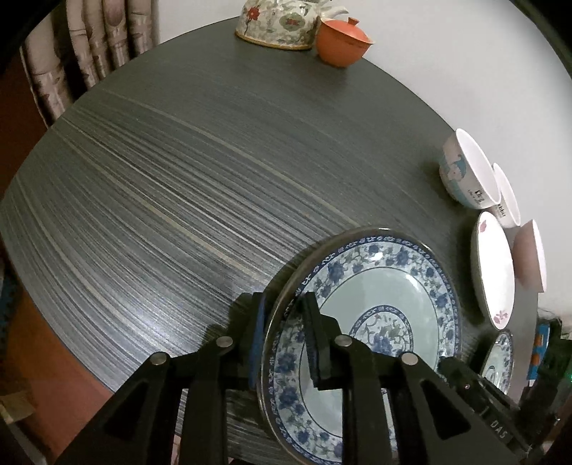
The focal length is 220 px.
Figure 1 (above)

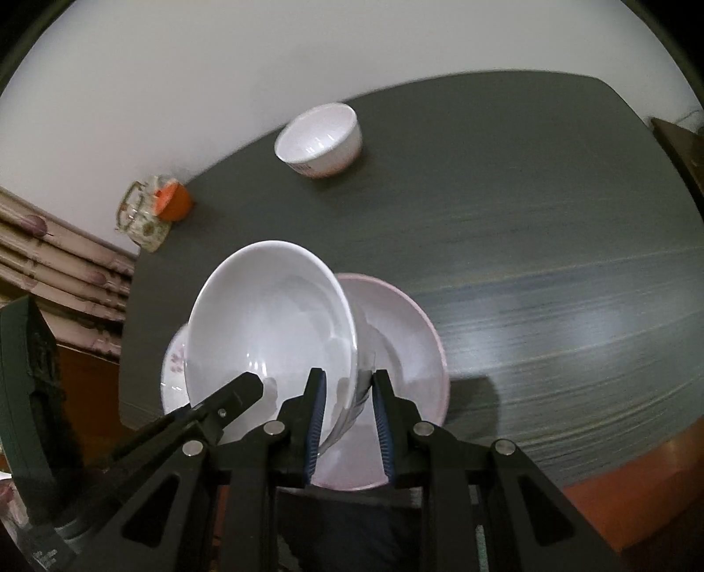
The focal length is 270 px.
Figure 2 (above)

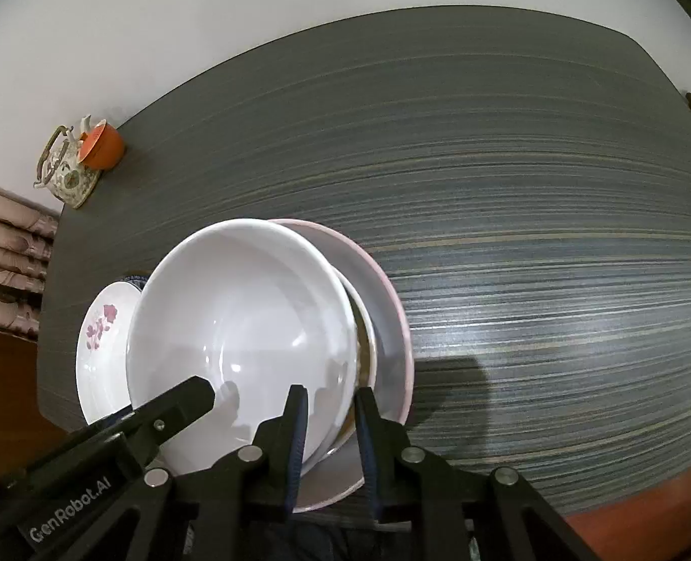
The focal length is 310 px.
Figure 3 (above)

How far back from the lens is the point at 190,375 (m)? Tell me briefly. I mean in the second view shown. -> Around 0.133 meters.
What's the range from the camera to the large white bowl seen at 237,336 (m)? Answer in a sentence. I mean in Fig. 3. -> I'd say 0.154 meters.
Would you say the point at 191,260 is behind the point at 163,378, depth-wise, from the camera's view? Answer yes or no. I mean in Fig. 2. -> Yes
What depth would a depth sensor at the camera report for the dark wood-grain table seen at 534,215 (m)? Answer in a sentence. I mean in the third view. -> I'd estimate 0.195 meters.
